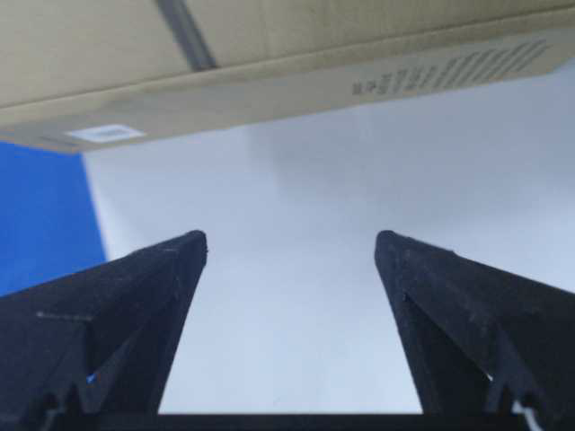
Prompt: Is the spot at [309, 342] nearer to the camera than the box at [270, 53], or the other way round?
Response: The box at [270, 53] is closer to the camera.

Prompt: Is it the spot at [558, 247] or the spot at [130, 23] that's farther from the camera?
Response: It would be the spot at [558, 247].

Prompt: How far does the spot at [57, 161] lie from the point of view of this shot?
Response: Its depth is about 323 mm.

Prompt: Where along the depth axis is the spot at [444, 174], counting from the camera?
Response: Close to 304 mm.

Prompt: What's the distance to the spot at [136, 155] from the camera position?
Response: Maybe 317 mm.

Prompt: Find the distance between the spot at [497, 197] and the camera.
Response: Roughly 302 mm.

